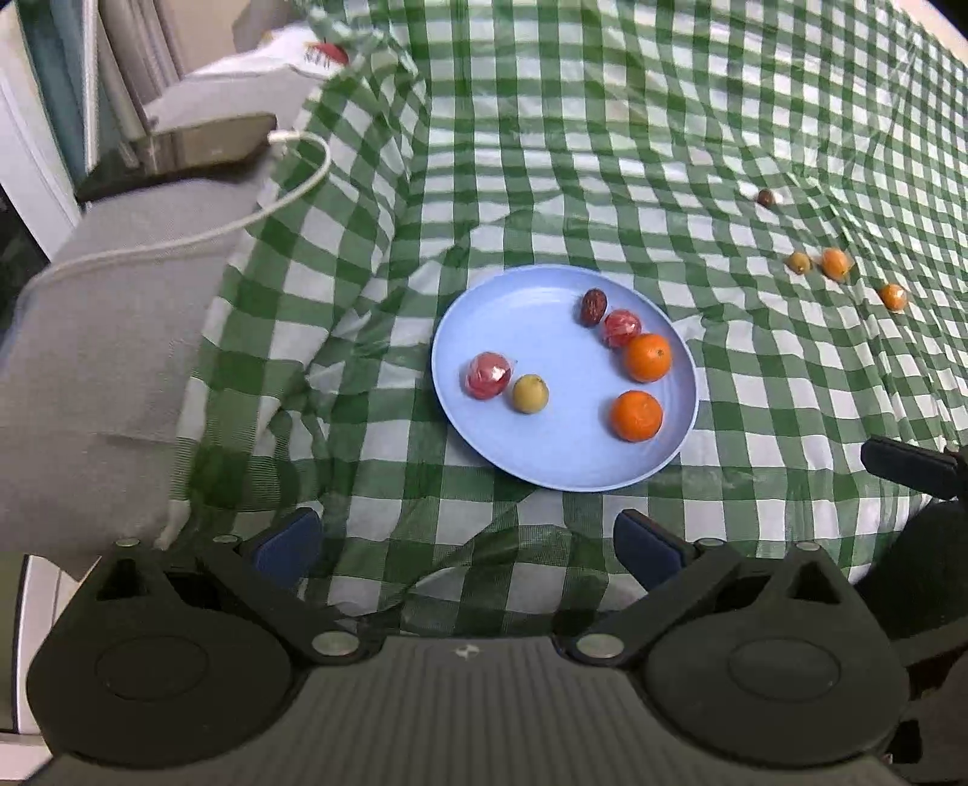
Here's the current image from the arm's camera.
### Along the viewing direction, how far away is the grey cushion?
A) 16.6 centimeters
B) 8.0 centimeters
A) 16.6 centimeters

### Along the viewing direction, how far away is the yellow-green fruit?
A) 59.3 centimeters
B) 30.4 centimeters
B) 30.4 centimeters

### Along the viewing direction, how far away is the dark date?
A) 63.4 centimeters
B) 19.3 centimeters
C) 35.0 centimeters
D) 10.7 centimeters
C) 35.0 centimeters

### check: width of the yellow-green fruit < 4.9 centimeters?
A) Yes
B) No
A) Yes

